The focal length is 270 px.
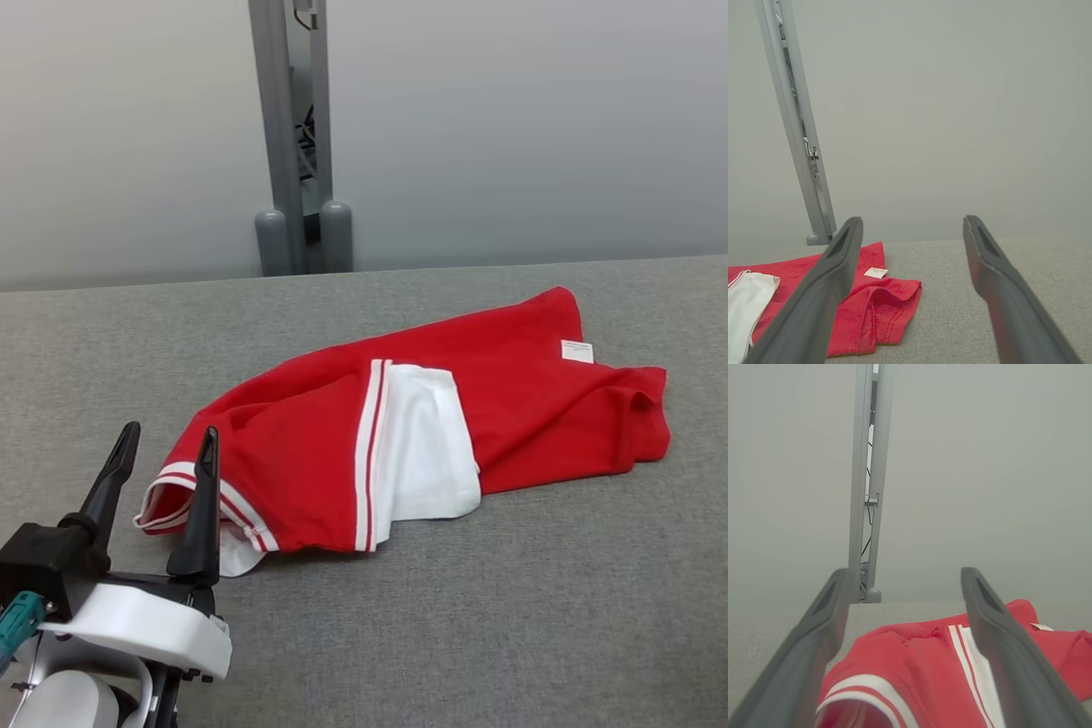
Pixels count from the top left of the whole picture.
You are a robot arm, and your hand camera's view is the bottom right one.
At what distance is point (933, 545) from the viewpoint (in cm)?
71.5

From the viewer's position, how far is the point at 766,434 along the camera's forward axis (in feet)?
1.739

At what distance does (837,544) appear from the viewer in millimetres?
648

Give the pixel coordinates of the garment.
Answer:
(911,672)

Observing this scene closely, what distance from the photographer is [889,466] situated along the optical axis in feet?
2.024

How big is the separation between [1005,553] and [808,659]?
76.2 cm

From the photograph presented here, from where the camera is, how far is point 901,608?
446 mm

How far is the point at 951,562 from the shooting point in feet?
2.449

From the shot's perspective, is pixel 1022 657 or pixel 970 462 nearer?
pixel 1022 657

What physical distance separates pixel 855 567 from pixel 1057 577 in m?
0.616

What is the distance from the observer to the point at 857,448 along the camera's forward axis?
581 millimetres

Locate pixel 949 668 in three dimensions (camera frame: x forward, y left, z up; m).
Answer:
(0.263, -0.038, -0.116)

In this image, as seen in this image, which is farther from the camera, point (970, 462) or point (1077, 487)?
point (1077, 487)

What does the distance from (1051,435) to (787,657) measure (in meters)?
0.776

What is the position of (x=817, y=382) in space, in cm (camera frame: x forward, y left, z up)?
(51.9, 17.9, 31.7)

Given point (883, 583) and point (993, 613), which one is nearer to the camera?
point (993, 613)

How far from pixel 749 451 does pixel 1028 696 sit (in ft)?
2.052

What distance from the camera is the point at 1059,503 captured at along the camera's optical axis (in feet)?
2.459
